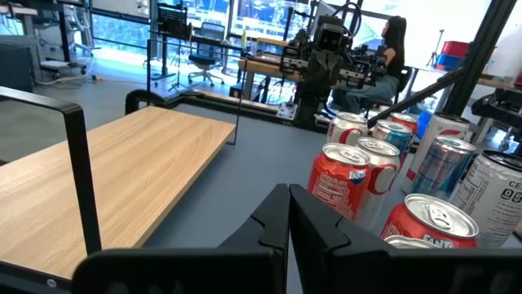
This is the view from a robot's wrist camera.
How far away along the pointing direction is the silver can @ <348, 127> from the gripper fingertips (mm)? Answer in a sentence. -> Measured along the approach axis, the fingertips are short of the silver can @ <348, 127> by 326 millimetres.
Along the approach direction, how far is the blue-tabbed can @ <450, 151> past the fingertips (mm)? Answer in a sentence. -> The along-axis distance from the fingertips to the blue-tabbed can @ <450, 151> works out to 248 millimetres.
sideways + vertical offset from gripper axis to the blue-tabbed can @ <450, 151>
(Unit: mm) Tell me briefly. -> Go 250 millimetres to the right and 72 millimetres down.
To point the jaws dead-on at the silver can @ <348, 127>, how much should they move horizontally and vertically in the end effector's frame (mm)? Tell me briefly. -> Shift 129 millimetres to the right and 59 millimetres down.
